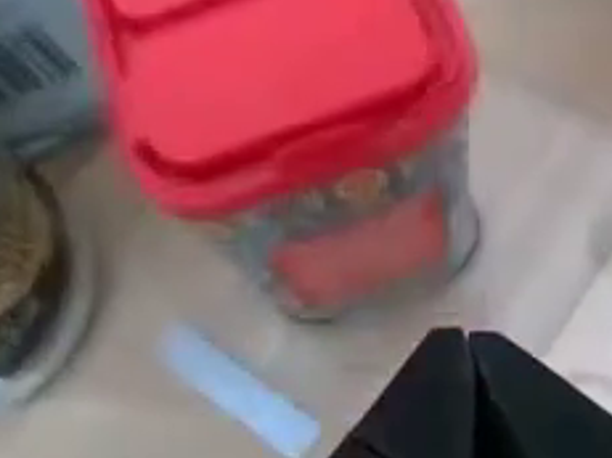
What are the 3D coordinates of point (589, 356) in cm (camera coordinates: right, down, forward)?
(5.9, 2.6, 17.2)

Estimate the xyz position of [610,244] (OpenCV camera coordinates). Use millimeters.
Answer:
(65, 3, 178)

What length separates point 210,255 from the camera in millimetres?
197

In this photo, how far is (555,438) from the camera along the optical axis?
0.240ft

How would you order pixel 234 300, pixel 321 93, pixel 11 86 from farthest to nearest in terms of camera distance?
1. pixel 234 300
2. pixel 11 86
3. pixel 321 93

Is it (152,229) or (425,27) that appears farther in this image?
(152,229)

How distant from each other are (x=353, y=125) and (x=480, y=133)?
9.2 cm

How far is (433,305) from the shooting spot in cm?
18.3

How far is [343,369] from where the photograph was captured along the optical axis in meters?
0.182

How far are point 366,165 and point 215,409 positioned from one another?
0.092 metres

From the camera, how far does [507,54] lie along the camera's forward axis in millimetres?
196

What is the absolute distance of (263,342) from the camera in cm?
18.8

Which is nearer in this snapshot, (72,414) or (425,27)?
(425,27)

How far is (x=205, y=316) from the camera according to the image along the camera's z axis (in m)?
0.193

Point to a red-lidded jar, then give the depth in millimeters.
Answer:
(279,22), 110 millimeters

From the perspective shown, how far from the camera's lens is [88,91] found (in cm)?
18.4

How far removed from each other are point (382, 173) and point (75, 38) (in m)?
0.082
